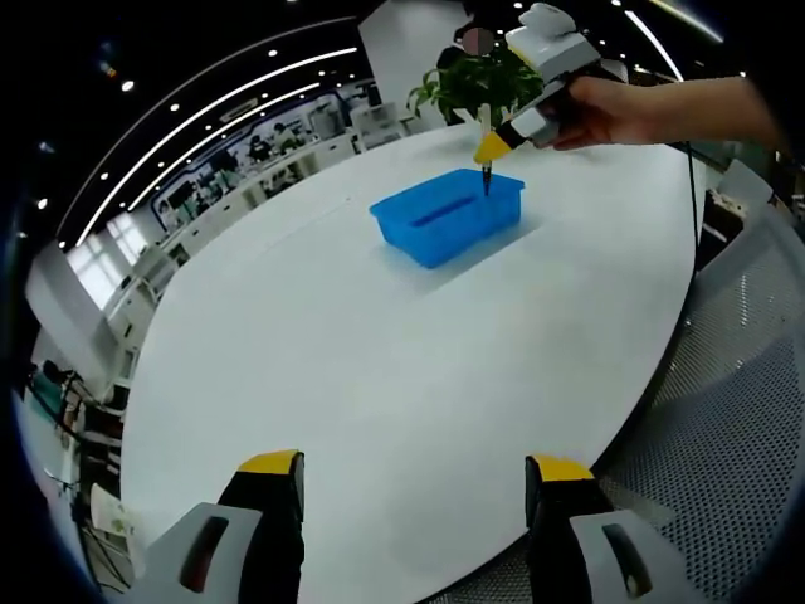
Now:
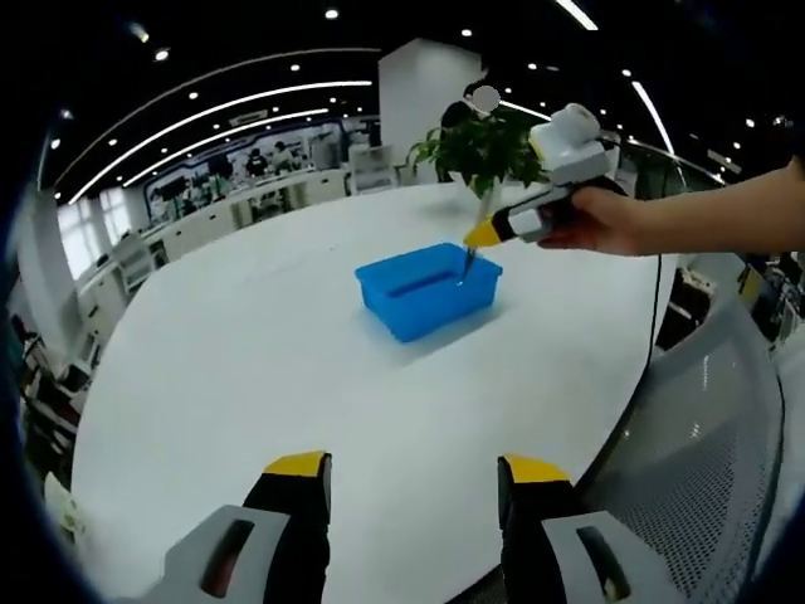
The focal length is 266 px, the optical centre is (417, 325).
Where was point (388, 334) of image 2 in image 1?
[412, 263]
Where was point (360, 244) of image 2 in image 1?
[375, 191]
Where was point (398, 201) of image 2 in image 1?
[408, 148]
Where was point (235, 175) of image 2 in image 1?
[241, 165]
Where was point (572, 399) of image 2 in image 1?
[619, 310]
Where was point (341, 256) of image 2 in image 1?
[358, 203]
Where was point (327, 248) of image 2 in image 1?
[343, 201]
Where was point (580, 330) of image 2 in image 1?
[616, 241]
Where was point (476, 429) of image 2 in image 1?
[518, 347]
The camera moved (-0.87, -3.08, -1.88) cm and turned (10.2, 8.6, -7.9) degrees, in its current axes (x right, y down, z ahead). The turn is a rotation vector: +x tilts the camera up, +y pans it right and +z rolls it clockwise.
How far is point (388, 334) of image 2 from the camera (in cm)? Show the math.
In image 1: (412, 263)
Lens distortion: small
Corrected for the turn = (412, 263) rotated by (-10.2, -8.6, 7.9) degrees = (378, 308)
Disparity in y = 308 − 334 = -26 px
Pixels from centre = 308 − 325 = -17 px
Depth = (focal length × move down − pixels from centre × move ahead) ÷ disparity = (266 × (-3.08) − (-17) × (-1.88)) ÷ (-26) = (-819.28 − 31.96) ÷ (-26) = -851.24 ÷ (-26) = 32.7 cm
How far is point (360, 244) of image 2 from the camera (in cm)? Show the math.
In image 1: (375, 191)
Lens distortion: too large to triangulate
Depth by eye ≈ 55.9 cm
